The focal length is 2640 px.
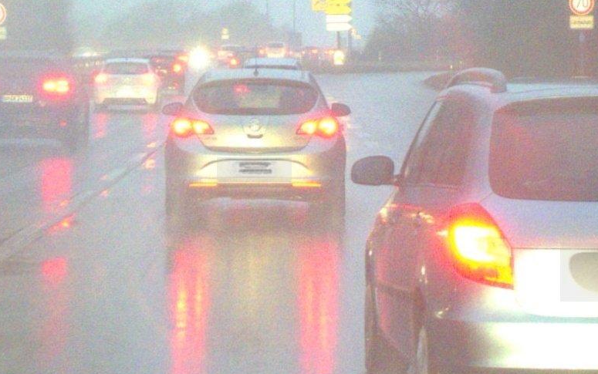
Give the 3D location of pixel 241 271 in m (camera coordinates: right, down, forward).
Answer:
(-0.54, 0.78, 24.89)

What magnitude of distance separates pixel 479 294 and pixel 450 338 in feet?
0.63

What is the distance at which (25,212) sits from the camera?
167 ft

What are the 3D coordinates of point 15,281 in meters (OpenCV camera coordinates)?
(-5.42, 1.79, 50.77)

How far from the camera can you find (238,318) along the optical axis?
2490 cm

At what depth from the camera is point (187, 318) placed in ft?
81.5

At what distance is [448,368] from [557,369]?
15.3 inches

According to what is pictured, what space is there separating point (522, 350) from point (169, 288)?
1575cm

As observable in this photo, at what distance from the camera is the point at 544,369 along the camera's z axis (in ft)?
30.7

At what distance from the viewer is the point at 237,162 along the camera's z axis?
24832mm

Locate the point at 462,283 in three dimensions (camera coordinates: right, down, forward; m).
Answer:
(0.58, 0.34, 9.34)

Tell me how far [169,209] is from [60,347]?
2633cm

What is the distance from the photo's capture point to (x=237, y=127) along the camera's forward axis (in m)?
24.9

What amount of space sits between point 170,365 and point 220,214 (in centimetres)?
149

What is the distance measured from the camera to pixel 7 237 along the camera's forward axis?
50.9 m

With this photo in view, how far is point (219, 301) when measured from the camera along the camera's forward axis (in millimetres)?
24918

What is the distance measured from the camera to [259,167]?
81.5 feet

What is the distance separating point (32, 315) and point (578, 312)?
138ft
